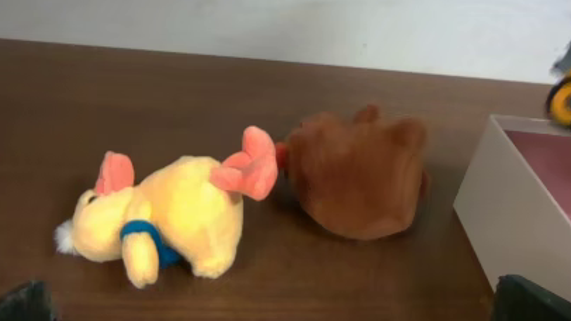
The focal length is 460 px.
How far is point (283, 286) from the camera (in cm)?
30.9
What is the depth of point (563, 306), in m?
0.077
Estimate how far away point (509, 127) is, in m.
0.354
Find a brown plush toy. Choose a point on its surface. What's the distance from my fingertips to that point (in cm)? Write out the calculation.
Where the fingertips would meet: at (275, 302), depth ≈ 9.5 cm
Brown plush toy: at (350, 162), depth ≈ 32.8 cm
Ahead = object depth - fingertip depth = 32.8 - 9.5 = 23.3 cm
Right of the fingertips ≈ 5.2 cm
Down from the fingertips ≈ -1.8 cm
Straight-line distance = sqrt(ahead^2 + right^2 + down^2) = sqrt(23.3^2 + 5.2^2 + (-1.8)^2) = 23.9 cm
